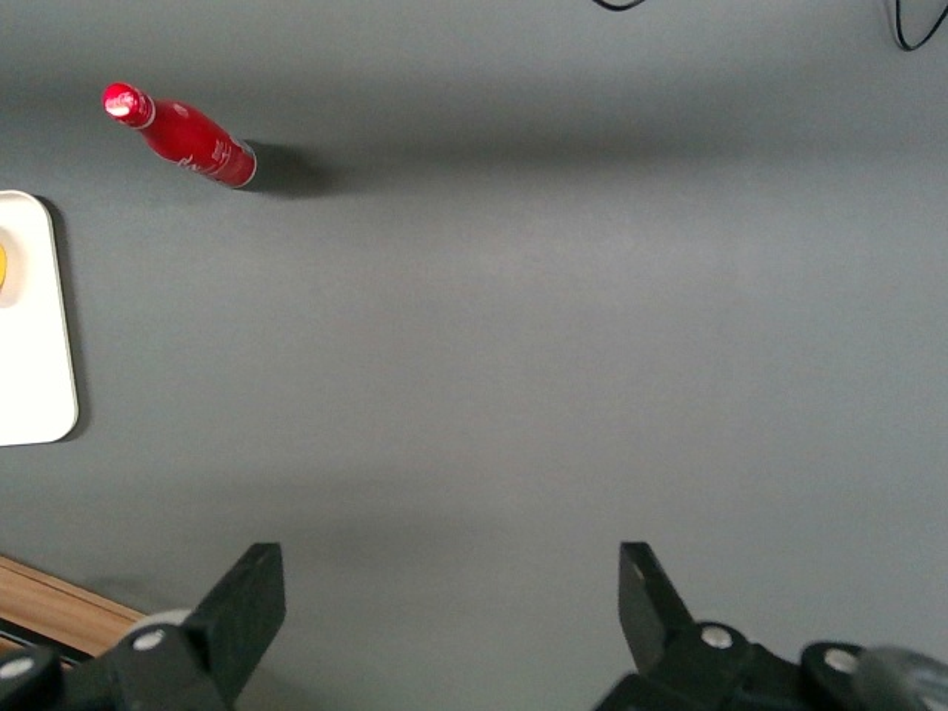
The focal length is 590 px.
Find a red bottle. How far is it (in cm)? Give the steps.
Pixel: (178, 134)
Endpoints: (166, 159), (192, 106)
Span in the image = sqrt((192 - 166)^2 + (159 - 106)^2) = 59 px
True span: about 4.2 cm
Depth = focal length * true span / span in the image = 590 * 4.2 / 59 = 42.0 cm
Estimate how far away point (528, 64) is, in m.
0.552
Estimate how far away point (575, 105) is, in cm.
56.0
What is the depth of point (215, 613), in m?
0.113
